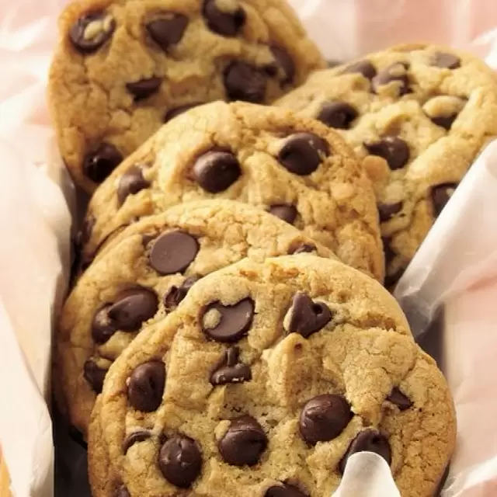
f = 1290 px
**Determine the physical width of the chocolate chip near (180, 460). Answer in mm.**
Probably around 9 millimeters.

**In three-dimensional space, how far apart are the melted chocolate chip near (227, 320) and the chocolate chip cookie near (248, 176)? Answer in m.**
Looks like 0.05 meters.

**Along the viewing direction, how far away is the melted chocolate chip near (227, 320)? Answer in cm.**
I'd estimate 28 centimeters.

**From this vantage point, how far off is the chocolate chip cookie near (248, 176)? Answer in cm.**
Its depth is about 32 centimeters.

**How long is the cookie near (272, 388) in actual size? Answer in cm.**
Best guess, 7 centimeters.

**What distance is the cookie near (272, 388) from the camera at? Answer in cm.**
Somewhere near 28 centimeters.

